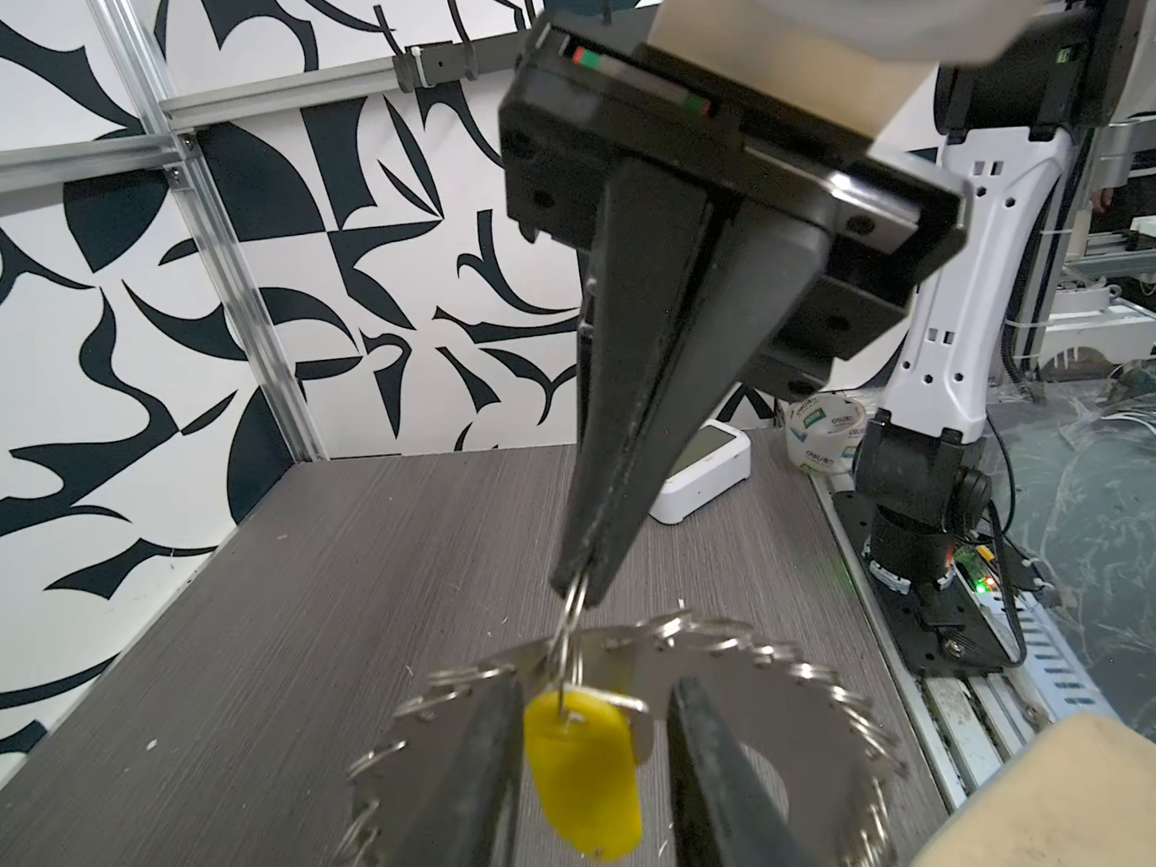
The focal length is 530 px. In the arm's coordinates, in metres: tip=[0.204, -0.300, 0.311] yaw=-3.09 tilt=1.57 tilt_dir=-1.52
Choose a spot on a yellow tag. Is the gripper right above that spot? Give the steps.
Yellow tag: at (586, 770)
Going straight down, the gripper lands at: (593, 740)
Offset right in the image ≈ -0.003 m
Offset up in the image ≈ 0.000 m
Image right, in the arm's axes = (cos(yaw), sin(yaw)) = (cos(-3.09), sin(-3.09)) = (-0.999, -0.052)
Image up, in the arm's axes = (-sin(yaw), cos(yaw)) = (0.052, -0.999)
Move = offset right × image right + offset up × image up = -0.003 × (-0.999, -0.052) + 0.000 × (0.052, -0.999) = (0.003, 0.000) m
Target = tip + move = (0.204, -0.300) + (0.003, 0.000) = (0.207, -0.300) m
Distance to move = √(0.003² + 0.000²) = 0.003 m
Lined up (within 0.02 m)? 0.003 < 0.02, so yes
